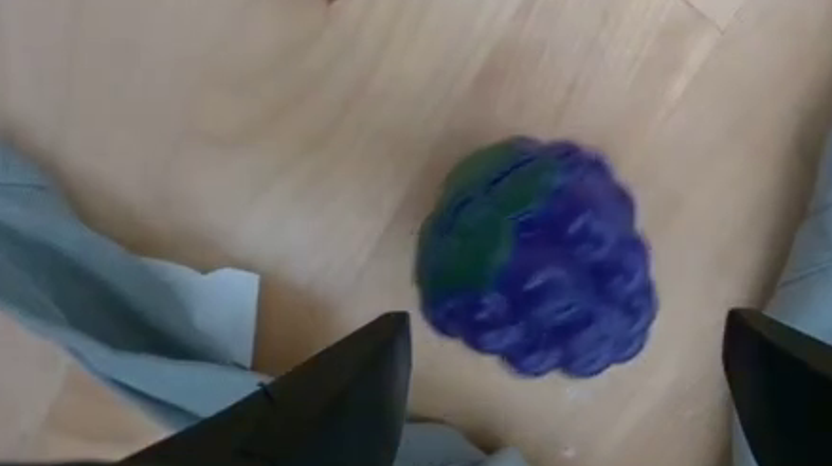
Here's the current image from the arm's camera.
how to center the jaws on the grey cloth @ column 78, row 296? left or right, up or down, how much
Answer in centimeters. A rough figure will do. left: 9 cm / up: 0 cm
